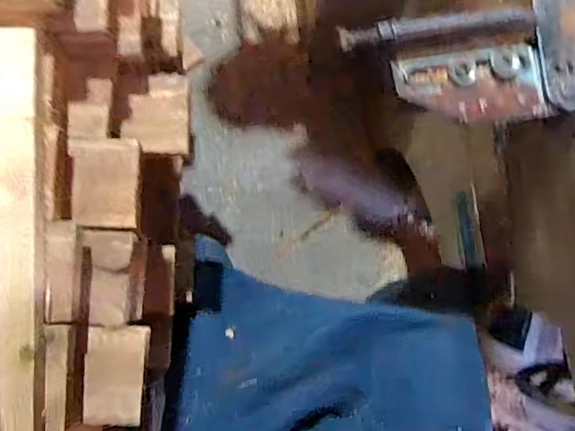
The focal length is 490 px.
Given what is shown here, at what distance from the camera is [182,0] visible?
1.427m

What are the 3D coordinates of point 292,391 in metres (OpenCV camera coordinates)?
(0.006, 0.233, 0.642)

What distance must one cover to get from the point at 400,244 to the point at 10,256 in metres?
1.082

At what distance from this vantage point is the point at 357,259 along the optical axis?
1308mm

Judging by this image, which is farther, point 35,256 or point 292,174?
point 292,174

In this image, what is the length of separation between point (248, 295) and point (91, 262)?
323 mm

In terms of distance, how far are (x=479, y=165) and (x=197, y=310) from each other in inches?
17.81

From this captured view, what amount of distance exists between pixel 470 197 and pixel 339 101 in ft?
2.201

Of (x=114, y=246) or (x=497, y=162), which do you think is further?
(x=497, y=162)

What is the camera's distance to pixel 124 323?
1.401 feet

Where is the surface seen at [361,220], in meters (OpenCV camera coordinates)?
(0.199, 0.015, 1.334)

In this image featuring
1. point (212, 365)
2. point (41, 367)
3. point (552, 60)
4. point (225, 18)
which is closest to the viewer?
point (41, 367)

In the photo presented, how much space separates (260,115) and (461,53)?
92.8 cm

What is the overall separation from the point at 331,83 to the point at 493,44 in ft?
2.855

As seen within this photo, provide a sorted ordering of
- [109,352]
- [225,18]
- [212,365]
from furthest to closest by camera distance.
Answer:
[225,18], [212,365], [109,352]

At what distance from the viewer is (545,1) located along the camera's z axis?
1.626ft

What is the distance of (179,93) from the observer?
49.4 centimetres

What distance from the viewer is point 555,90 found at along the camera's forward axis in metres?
0.480

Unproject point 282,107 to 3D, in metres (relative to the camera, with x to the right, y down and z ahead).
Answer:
(-0.014, -0.307, 1.377)

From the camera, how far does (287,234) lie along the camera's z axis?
1.321m

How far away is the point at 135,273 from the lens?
1.480ft

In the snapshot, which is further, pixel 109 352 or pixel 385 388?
pixel 385 388

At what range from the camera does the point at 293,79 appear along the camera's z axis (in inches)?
54.32
